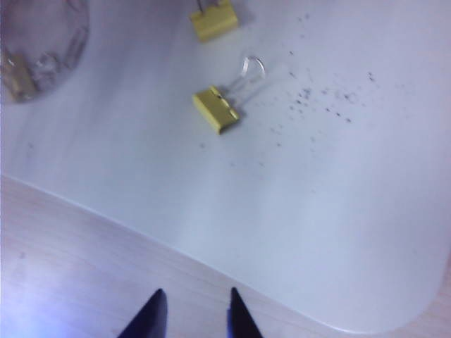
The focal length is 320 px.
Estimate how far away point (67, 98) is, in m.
0.207
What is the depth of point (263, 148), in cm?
19.1
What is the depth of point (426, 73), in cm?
18.5
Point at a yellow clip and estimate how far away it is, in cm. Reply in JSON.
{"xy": [216, 110], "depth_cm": 18.9}
